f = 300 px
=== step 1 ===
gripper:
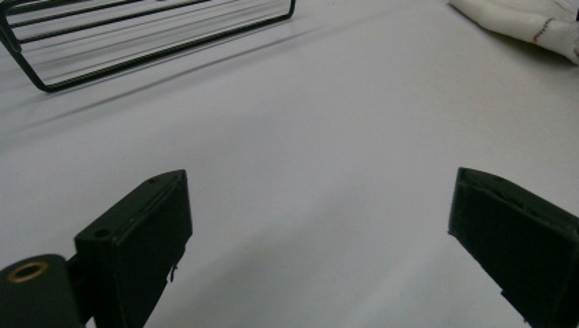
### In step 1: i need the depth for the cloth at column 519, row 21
Around 274 millimetres.

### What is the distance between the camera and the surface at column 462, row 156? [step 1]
Around 186 millimetres.

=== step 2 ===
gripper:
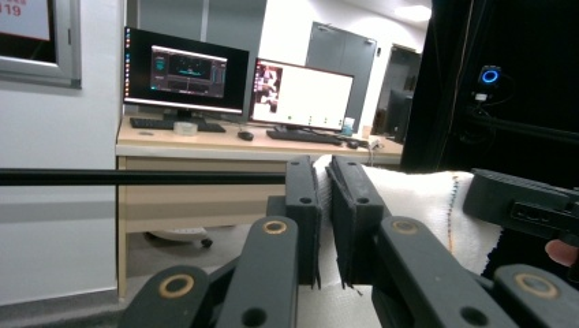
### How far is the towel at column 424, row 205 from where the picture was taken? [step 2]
Around 157 millimetres.

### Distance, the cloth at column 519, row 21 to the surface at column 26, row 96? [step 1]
Around 397 millimetres.

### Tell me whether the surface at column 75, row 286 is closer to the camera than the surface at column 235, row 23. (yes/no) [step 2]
Yes.

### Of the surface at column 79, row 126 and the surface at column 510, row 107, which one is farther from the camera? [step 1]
The surface at column 510, row 107.

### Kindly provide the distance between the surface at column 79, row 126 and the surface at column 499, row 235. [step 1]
Around 203 millimetres.

